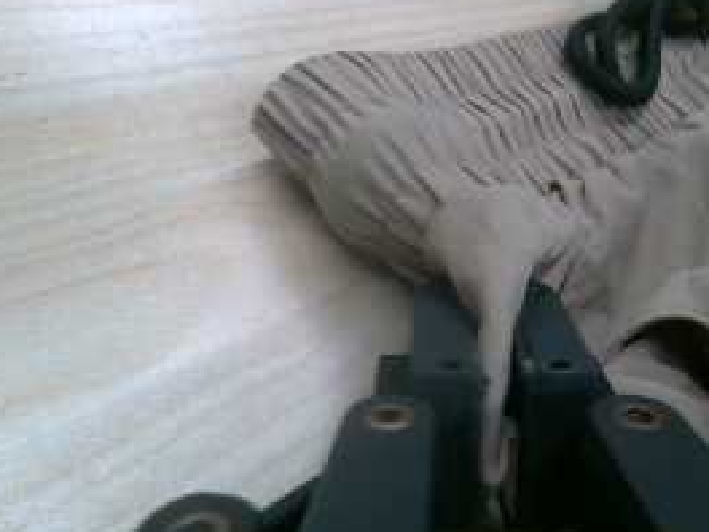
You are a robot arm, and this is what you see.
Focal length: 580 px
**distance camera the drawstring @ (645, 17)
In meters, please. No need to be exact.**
The estimated depth of the drawstring @ (645, 17) from the camera is 0.18 meters.

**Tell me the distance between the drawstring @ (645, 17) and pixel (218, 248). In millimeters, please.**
A string stretched from the drawstring @ (645, 17) to pixel (218, 248) would measure 153 millimeters.

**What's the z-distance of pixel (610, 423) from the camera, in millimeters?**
From where the picture was taken, pixel (610, 423) is about 65 millimeters away.

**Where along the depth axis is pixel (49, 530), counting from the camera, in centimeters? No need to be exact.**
From where the picture was taken, pixel (49, 530) is about 8 centimeters away.

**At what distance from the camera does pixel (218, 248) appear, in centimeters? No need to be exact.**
The camera is separated from pixel (218, 248) by 11 centimeters.

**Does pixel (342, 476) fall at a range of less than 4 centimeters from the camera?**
No

